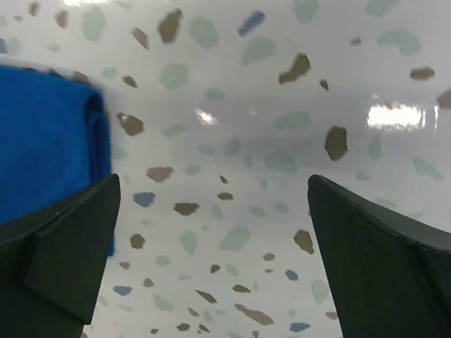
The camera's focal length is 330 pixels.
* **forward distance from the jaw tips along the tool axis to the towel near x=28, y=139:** 73 mm.
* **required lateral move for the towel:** Left.
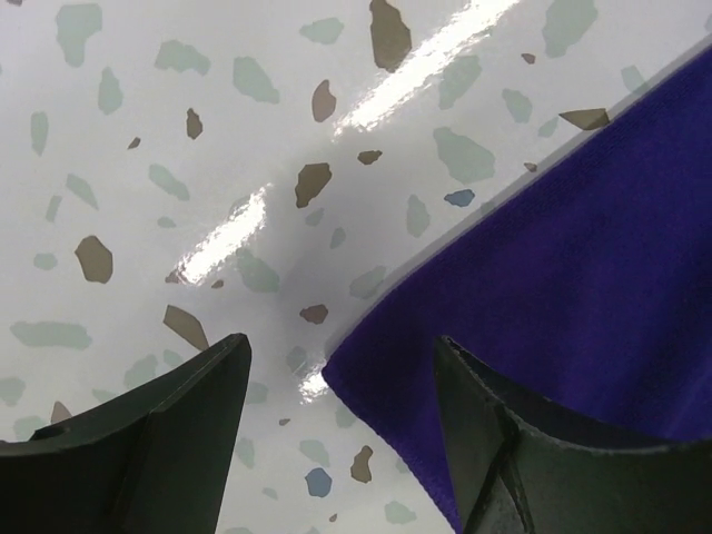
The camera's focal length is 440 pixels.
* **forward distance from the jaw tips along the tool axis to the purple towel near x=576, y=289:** 25 mm.
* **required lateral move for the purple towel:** Right.
